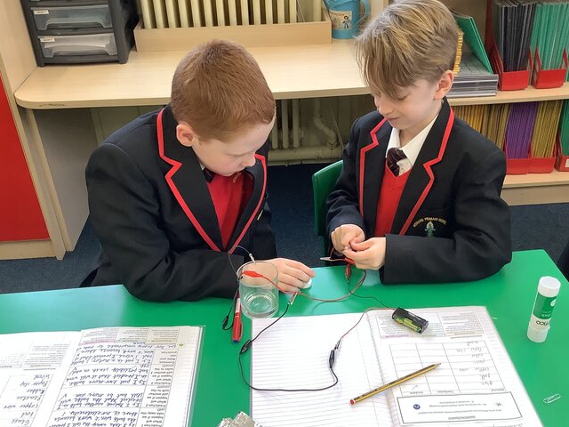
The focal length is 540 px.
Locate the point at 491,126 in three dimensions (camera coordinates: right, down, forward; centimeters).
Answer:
(95, -40, 247)

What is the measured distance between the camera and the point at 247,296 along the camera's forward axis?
1121 millimetres

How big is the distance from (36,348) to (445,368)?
29.3 inches

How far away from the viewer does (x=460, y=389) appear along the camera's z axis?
0.90m

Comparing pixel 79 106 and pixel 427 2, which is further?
pixel 79 106

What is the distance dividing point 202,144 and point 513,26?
1675 mm

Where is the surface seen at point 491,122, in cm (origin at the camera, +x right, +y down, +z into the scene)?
(94, -42, 245)

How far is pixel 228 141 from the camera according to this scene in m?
1.08

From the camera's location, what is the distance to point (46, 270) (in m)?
2.41

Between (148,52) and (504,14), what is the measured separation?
4.96 ft

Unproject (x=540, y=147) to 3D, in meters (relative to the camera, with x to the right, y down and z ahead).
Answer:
(1.21, -0.31, 2.54)

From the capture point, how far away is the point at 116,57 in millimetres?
2281

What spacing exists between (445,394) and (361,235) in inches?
17.8

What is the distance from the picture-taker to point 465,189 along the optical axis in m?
1.22

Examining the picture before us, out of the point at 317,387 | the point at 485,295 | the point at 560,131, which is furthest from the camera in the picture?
the point at 560,131

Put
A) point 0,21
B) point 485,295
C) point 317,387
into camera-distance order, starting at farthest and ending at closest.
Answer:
point 0,21
point 485,295
point 317,387

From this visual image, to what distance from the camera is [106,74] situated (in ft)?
7.22

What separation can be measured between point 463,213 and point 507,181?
1.51m

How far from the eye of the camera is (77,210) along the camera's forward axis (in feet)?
8.51

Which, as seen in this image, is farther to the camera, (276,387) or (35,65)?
(35,65)

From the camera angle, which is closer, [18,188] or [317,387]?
[317,387]

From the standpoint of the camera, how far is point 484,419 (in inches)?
33.3

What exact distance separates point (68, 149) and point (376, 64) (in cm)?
180
